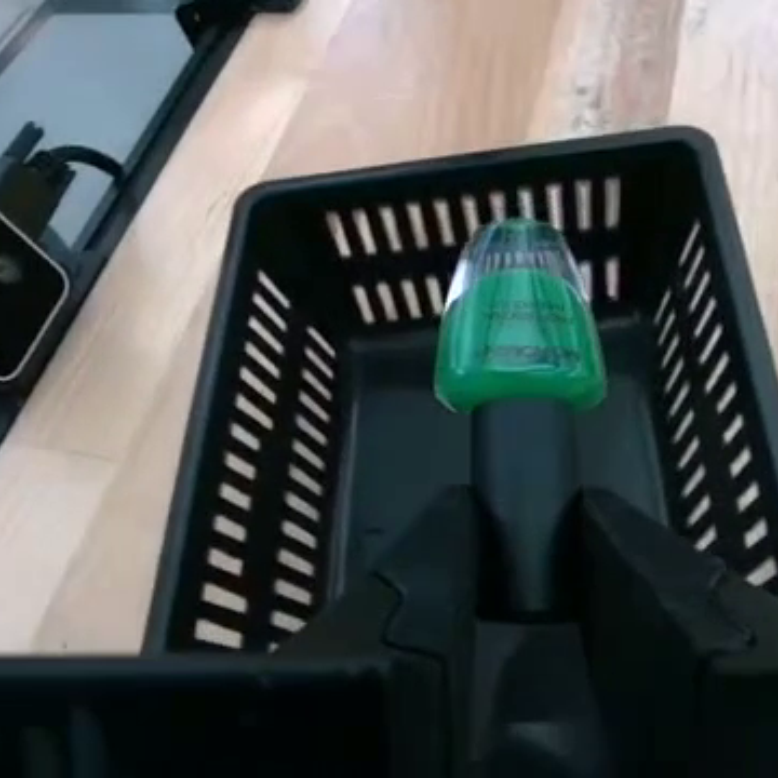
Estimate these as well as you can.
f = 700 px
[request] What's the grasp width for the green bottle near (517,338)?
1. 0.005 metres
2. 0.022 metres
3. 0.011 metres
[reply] 2
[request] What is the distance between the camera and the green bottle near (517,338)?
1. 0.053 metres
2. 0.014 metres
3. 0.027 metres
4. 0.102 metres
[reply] 4
